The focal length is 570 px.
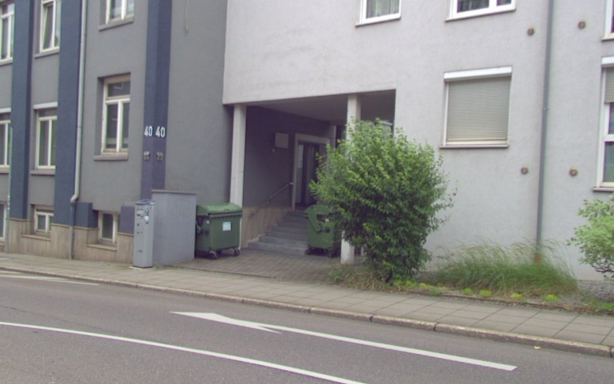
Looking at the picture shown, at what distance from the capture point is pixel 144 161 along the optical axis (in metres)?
14.7

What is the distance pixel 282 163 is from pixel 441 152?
7.42 m

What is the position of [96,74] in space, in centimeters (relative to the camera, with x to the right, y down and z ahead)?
(-620, -337, 1633)

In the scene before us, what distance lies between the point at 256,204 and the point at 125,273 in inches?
226

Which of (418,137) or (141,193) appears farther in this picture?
(141,193)

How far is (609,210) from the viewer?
32.1 ft

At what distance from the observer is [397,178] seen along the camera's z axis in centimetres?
1061

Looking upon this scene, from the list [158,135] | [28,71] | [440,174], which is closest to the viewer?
[440,174]

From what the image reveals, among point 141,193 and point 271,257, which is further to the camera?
point 271,257

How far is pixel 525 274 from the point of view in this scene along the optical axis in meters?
10.3

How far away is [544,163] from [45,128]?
15568mm

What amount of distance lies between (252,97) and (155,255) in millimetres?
5127

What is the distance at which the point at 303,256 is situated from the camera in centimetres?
1655

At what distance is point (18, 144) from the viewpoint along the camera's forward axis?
18.5 m

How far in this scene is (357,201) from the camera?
35.6 ft

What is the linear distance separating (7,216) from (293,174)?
10510 millimetres

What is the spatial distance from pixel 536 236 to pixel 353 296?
4142 millimetres

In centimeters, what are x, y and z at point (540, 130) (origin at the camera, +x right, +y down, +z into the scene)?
(455, -117, 1198)

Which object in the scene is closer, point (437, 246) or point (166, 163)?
point (437, 246)

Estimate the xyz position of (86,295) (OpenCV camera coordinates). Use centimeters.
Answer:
(-419, 190, 1051)

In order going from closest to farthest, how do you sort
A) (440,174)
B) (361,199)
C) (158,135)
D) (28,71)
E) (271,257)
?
(361,199) < (440,174) < (158,135) < (271,257) < (28,71)

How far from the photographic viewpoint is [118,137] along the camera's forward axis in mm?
16053

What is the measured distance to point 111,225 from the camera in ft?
54.3
